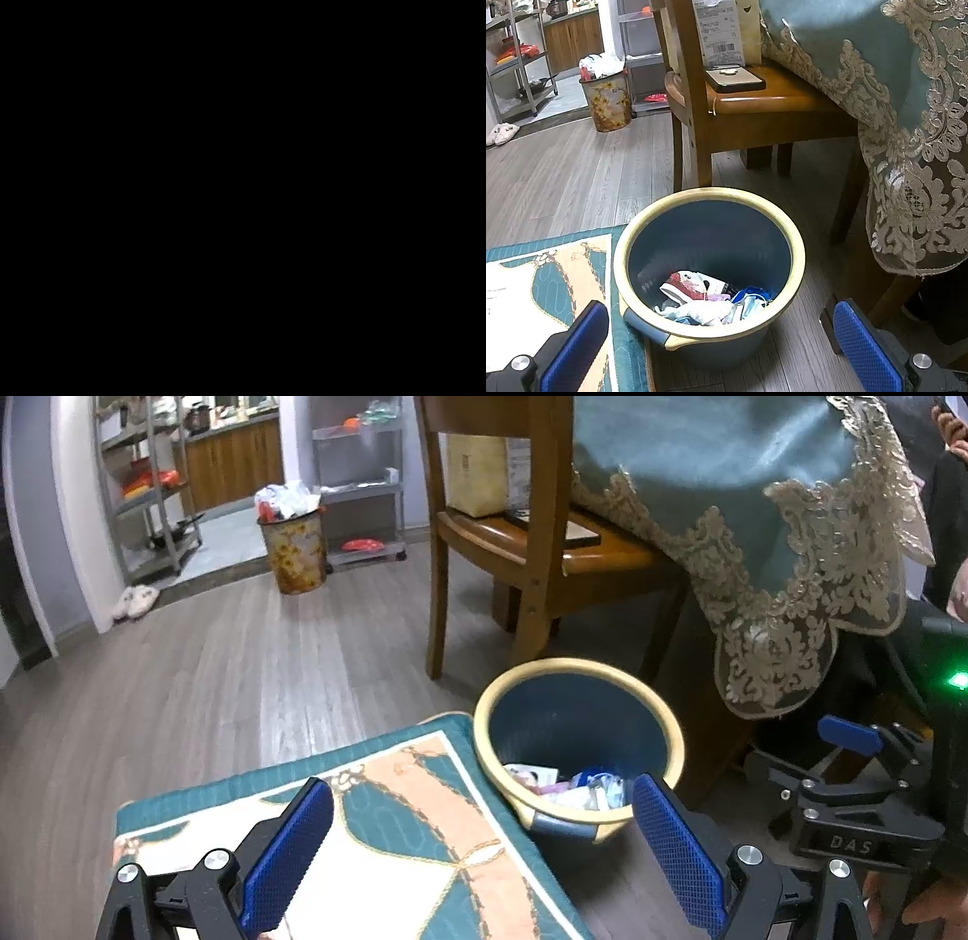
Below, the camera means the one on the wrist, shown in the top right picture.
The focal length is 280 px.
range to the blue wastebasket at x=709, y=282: 20.9 inches
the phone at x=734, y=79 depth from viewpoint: 16.9 inches
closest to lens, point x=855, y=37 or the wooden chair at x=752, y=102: Point x=855, y=37
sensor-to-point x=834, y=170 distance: 39.0 inches
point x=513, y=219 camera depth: 32.2 inches
